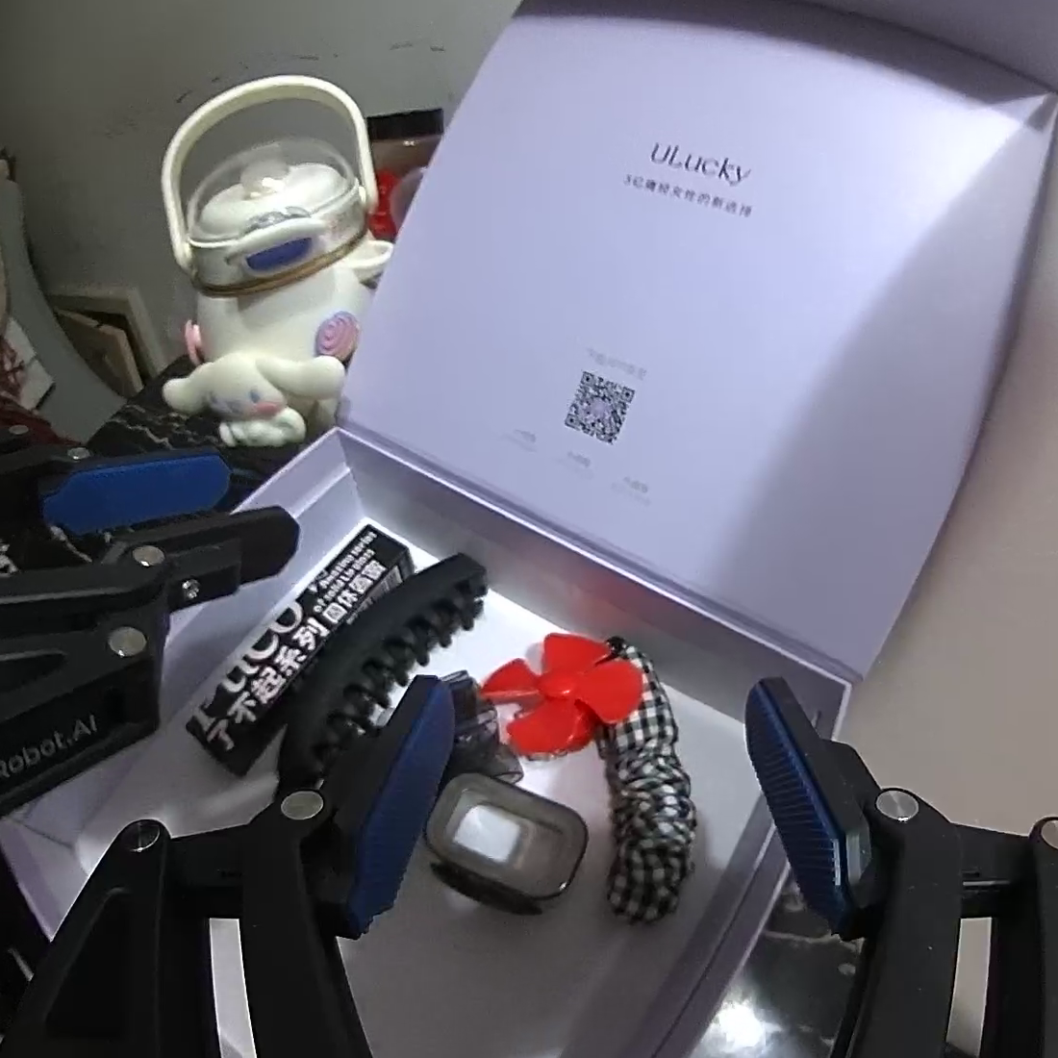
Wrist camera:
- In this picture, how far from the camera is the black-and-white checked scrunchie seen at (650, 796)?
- around 0.165 metres
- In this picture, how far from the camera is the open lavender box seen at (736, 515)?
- around 0.175 metres
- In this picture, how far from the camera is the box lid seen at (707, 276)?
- around 0.169 metres
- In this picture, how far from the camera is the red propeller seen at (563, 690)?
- around 0.188 metres
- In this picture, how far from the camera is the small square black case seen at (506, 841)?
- around 0.144 metres
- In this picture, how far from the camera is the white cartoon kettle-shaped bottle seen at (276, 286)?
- around 0.193 metres
